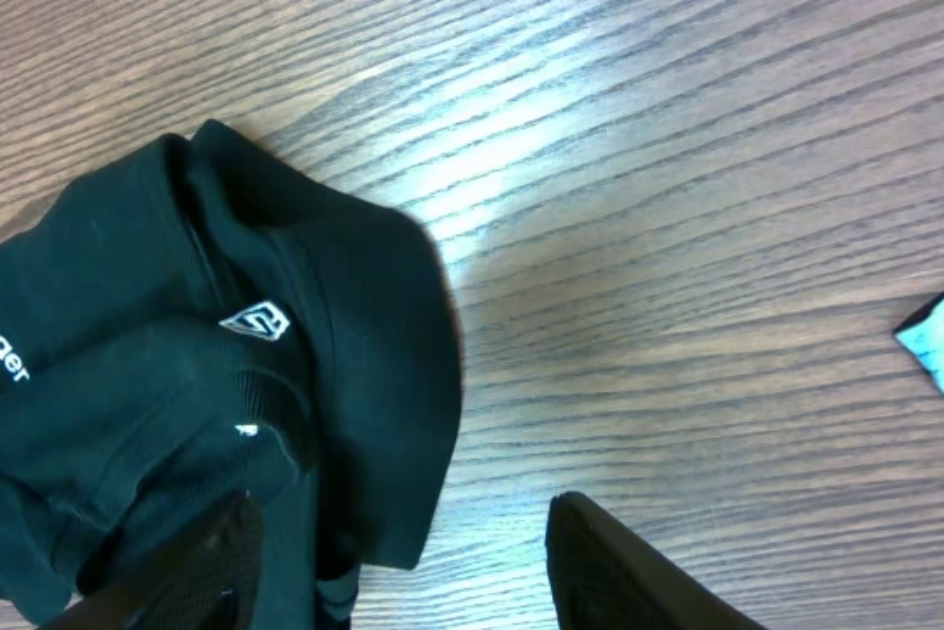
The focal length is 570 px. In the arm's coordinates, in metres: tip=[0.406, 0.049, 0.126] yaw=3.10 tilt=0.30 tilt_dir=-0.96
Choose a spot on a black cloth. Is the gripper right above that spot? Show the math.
Black cloth: pixel (55, 350)
Going straight down, the gripper lands at: (466, 337)
Error right in the picture ≈ -0.172 m
Error up in the picture ≈ -0.009 m
Picture right, in the arm's axes = (cos(yaw), sin(yaw)) = (cos(3.10), sin(3.10)) = (-0.999, 0.042)
Picture up, in the arm's axes = (-sin(yaw), cos(yaw)) = (-0.042, -0.999)
Move = error right × picture right + error up × picture up = -0.172 × (-0.999, 0.042) + (-0.009) × (-0.042, -0.999) = (0.172, 0.002) m
Goal = tip + move = (0.406, 0.049) + (0.172, 0.002) = (0.578, 0.051) m
Length of the move = √(0.172² + 0.002²) = 0.172 m
Lined up (within 0.02 m)? 0.172 ≥ 0.02, so no
